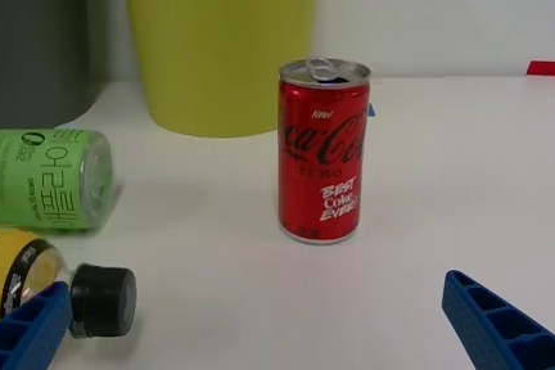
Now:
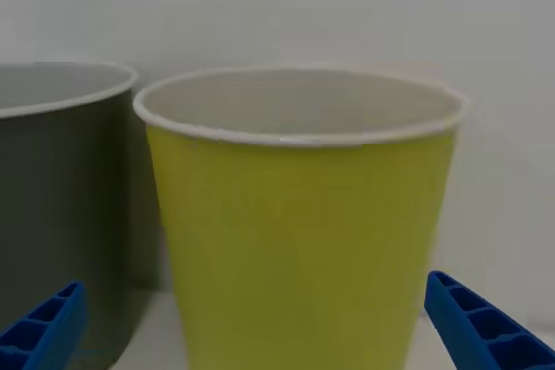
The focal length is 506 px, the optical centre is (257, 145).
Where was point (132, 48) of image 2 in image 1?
out of view
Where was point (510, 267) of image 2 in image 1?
[381, 25]
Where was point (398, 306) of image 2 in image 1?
[293, 3]
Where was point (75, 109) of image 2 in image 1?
out of view
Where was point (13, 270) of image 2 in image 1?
[2, 5]
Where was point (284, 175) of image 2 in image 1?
out of view
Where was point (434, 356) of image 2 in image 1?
hidden
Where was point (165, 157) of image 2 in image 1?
out of view
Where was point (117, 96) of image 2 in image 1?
out of view
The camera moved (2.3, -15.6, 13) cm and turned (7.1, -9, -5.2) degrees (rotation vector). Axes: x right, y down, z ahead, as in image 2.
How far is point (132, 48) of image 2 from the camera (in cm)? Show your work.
In image 1: out of view, so can't triangulate
Depth ≈ 42.3 cm
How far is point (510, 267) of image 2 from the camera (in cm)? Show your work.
In image 1: (381, 25)
Lens distortion: small
Corrected for the turn = (381, 25) rotated by (-7.1, 9, 5.2) degrees = (474, 101)
Parallax in y = 101 − 267 = -166 px
Pixels from centre = 101 − 145 = -44 px
Depth = (focal length × move down − pixels from centre × move ahead) / parallax = (506 × (-15.6) − (-44) × 13) / (-166) = (-7893.6 − (-572)) / (-166) = -7321.6 / (-166) = 44.1 cm
